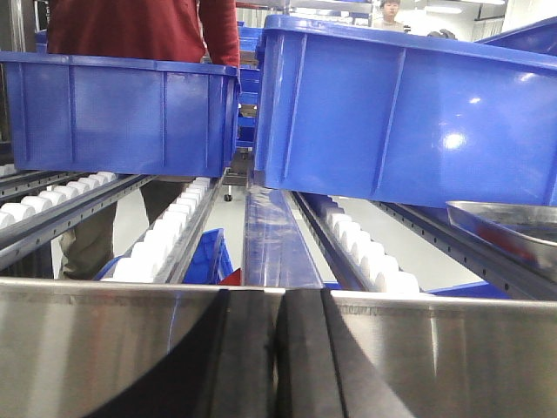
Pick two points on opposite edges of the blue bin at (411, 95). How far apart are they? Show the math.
Actual span ≈ 17.7 cm
Endpoints: (400, 201), (418, 36)
Span in pixels = √((418 - 400)² + (201 - 36)²) = 166 px
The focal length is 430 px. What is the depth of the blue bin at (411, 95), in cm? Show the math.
Distance = focal length · actual span / span in pixels = 430 · 17.7 / 166 = 45.8 cm
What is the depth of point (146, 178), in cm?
77.2
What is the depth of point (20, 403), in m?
0.163
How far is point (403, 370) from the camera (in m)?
0.167
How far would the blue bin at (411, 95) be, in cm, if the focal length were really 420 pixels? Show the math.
Distance = focal length · actual span / span in pixels = 420 · 17.7 / 166 = 44.8 cm
